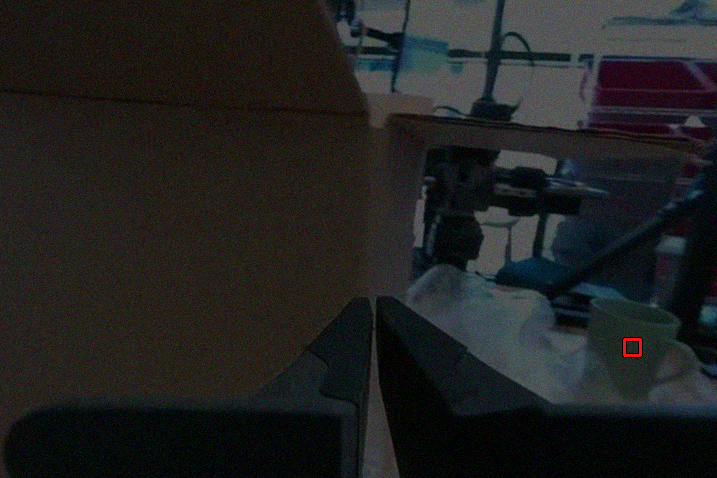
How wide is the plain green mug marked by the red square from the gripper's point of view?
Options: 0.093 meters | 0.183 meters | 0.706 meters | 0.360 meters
0.093 meters
